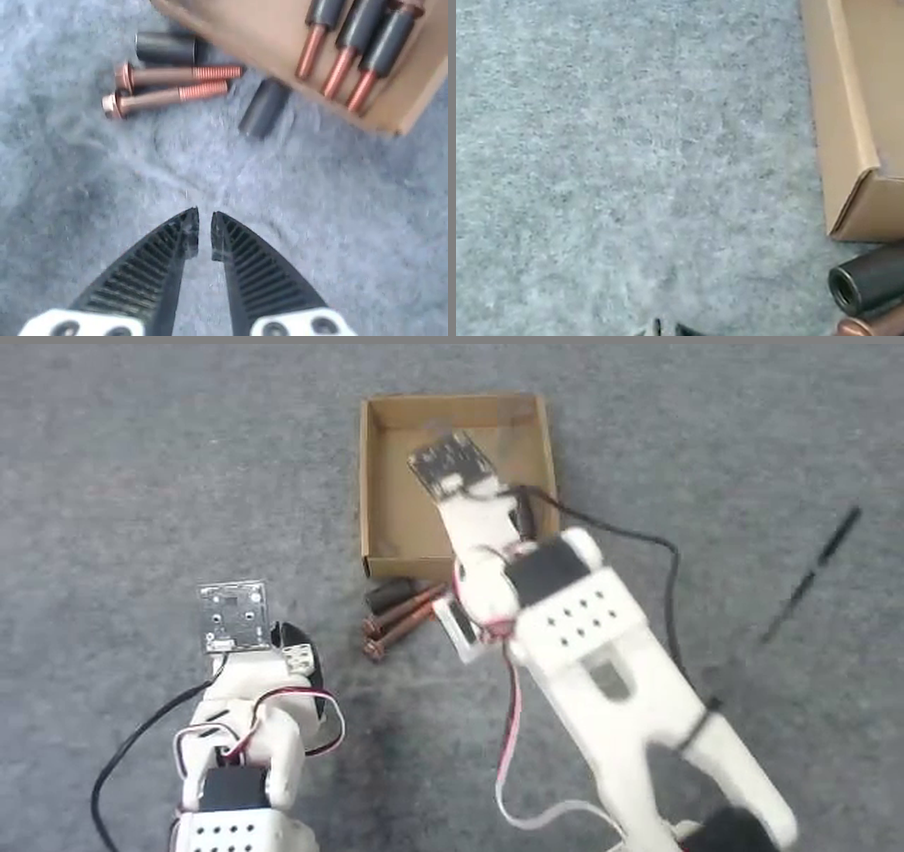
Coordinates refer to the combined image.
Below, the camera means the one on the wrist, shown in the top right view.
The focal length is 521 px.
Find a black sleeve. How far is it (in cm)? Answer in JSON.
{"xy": [883, 271], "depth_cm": 17.8}
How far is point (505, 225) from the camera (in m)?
0.195
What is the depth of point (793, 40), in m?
0.261
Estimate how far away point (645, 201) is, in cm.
20.4
